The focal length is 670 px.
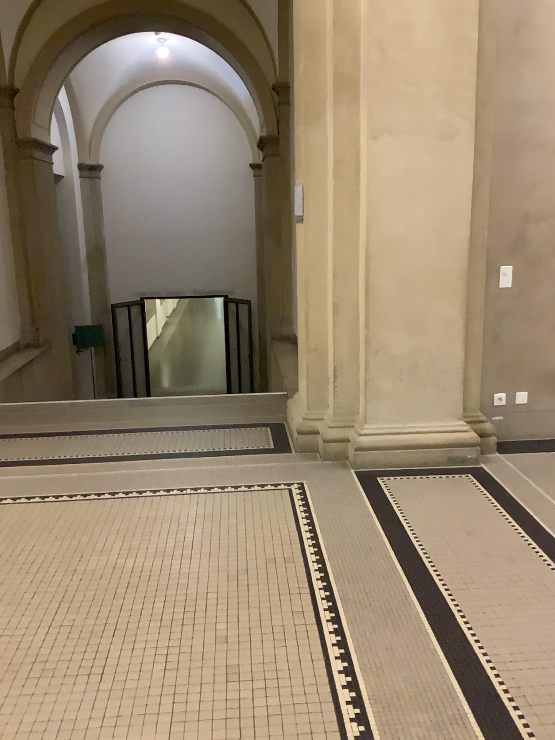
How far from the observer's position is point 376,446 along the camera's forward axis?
4306 mm

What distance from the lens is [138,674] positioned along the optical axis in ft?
7.84

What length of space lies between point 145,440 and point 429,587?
249 centimetres

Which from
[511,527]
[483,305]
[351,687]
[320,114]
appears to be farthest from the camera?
[483,305]

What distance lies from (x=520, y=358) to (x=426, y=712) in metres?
3.03

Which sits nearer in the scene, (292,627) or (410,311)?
(292,627)

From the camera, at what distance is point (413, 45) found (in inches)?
150

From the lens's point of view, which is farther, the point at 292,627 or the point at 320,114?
the point at 320,114

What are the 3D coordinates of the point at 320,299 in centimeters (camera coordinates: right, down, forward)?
(28, -47, 442)

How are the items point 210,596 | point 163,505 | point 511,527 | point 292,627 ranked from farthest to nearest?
1. point 163,505
2. point 511,527
3. point 210,596
4. point 292,627

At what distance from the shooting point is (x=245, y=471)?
4.29 m

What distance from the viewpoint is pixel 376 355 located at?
13.8ft

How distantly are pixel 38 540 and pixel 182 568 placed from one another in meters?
0.83

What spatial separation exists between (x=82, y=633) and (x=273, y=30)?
4.00 metres

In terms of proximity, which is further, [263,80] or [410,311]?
[263,80]

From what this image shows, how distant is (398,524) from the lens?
3503 mm

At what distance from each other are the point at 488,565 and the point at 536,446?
1895mm

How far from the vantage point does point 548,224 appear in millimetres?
4443

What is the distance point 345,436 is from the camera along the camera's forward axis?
4.41 meters

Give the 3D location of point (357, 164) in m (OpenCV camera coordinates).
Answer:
(0.49, -1.25, 4.01)

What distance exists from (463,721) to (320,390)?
104 inches

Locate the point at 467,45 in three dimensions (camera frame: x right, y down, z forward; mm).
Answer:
(1114, -1902, 3861)

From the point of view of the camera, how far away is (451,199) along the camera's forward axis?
4033mm
